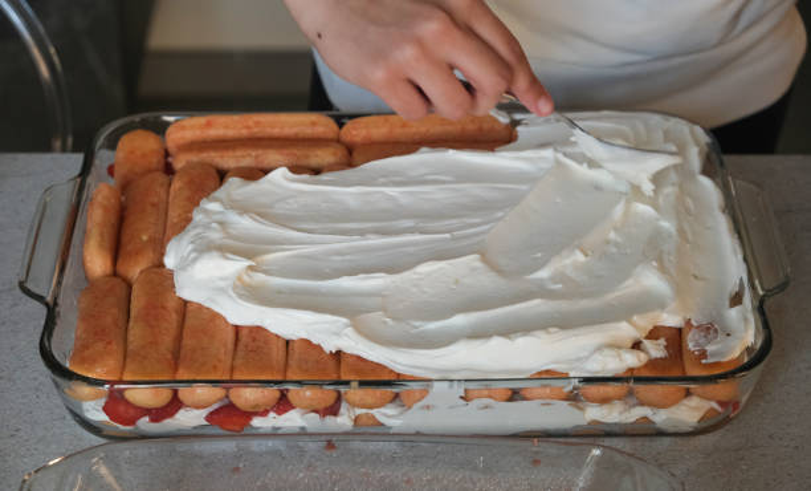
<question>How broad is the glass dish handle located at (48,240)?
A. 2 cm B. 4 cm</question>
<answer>A</answer>
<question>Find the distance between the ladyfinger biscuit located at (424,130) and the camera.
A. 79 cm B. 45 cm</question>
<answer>A</answer>
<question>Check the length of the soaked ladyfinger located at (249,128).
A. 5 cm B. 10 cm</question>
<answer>B</answer>
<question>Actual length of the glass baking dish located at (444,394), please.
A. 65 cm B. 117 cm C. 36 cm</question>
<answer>C</answer>
